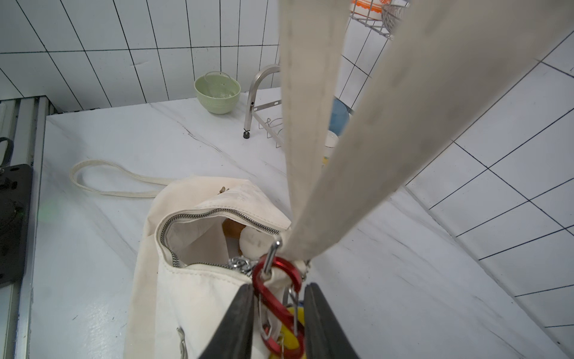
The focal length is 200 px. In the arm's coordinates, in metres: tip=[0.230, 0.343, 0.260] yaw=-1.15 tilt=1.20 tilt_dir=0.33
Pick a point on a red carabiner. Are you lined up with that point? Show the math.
Red carabiner: pixel (258, 284)
Going straight down, the gripper lands at: (279, 295)
Offset right in the image: about -0.012 m
Offset up in the image: about 0.003 m
Image right, in the arm's axes = (cos(yaw), sin(yaw)) = (cos(-1.15), sin(-1.15)) = (0.408, -0.913)
Image up, in the arm's axes = (-sin(yaw), cos(yaw)) = (0.913, 0.408)
Move = offset right * image right + offset up * image up = -0.012 * (0.408, -0.913) + 0.003 * (0.913, 0.408) = (-0.002, 0.012) m
Goal = tip + move = (0.230, 0.343) + (-0.002, 0.012) = (0.228, 0.355) m
Distance to move = sqrt((-0.002)^2 + 0.012^2) = 0.012 m
Lined up (within 0.02 m)? 0.012 < 0.02, so yes
